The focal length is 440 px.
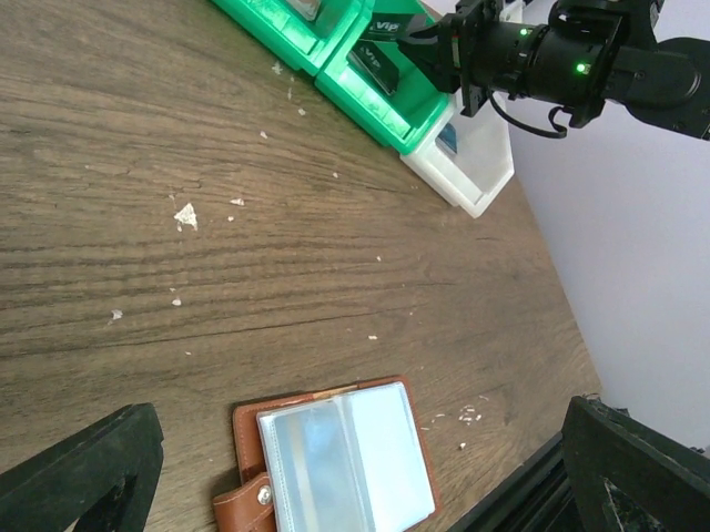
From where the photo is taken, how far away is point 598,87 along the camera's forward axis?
0.336m

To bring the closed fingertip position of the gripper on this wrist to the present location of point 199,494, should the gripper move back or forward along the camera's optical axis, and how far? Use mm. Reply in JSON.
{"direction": "forward", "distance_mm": 125}

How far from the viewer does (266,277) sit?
0.301m

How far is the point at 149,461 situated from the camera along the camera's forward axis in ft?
0.296

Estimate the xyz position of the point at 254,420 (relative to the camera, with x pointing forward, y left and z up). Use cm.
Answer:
(24.9, 6.0, -8.7)

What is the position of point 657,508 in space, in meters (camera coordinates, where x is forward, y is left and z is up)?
(0.066, -0.046, -0.037)

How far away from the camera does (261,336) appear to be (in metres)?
0.281

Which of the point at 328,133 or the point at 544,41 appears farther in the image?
the point at 328,133

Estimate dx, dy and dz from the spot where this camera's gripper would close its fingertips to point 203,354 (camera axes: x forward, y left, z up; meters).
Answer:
(0.154, 0.090, -0.014)

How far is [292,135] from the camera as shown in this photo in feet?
1.233

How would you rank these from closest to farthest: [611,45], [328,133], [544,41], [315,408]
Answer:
[315,408] < [611,45] < [544,41] < [328,133]

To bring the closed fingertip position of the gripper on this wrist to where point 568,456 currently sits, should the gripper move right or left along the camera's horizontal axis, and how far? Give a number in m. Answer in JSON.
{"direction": "right", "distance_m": 0.045}

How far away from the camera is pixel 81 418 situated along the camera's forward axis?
0.198m

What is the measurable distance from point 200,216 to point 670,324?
694mm

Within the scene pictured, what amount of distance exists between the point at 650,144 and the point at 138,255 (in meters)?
0.739

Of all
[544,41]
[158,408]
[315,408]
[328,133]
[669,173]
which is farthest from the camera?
[669,173]

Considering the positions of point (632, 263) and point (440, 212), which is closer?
point (440, 212)

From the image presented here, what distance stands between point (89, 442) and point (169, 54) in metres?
0.318

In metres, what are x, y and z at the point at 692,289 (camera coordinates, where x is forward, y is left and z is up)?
(0.634, -0.492, -0.030)

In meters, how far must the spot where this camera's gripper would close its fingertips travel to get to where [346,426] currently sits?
0.207

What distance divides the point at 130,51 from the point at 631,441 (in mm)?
346

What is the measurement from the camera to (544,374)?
54.2cm

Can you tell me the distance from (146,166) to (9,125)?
0.068 meters

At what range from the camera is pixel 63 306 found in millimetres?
209

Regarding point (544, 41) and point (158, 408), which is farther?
point (544, 41)

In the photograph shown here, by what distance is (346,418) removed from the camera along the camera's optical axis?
29.2cm

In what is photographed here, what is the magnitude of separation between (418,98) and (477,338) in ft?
0.876
